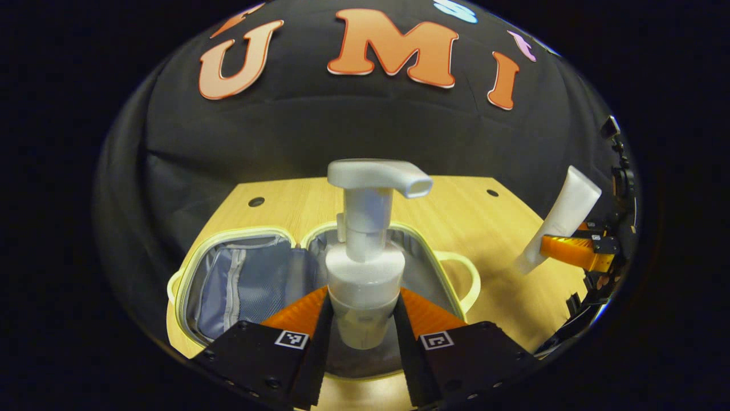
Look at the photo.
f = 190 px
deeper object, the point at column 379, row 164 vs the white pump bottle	The white pump bottle
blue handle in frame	NO
